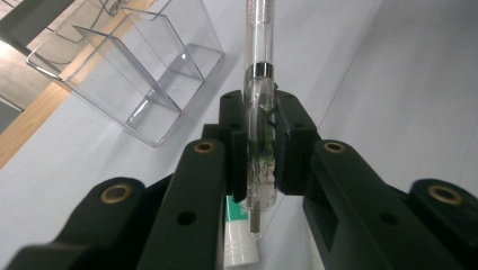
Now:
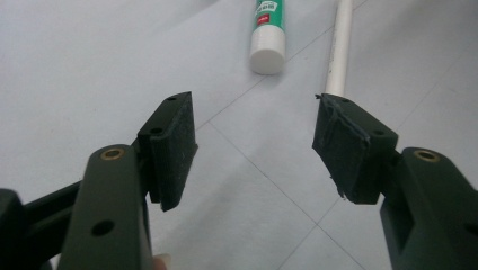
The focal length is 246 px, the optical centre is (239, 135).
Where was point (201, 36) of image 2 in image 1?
hidden
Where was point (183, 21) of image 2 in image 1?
hidden
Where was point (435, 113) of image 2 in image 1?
out of view
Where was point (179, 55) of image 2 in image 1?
hidden
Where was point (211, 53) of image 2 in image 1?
hidden
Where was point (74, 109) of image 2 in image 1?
out of view
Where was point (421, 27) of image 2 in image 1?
[402, 130]
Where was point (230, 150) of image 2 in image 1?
out of view
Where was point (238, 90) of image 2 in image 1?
out of view
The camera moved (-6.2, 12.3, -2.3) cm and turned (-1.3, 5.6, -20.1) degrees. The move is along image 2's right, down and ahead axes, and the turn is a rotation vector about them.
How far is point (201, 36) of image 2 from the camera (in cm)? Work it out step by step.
Match in image 1: hidden, so can't triangulate
Estimated depth: about 20.9 cm
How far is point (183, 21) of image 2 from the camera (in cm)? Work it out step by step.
Match in image 1: hidden, so can't triangulate
Estimated depth: about 21.9 cm
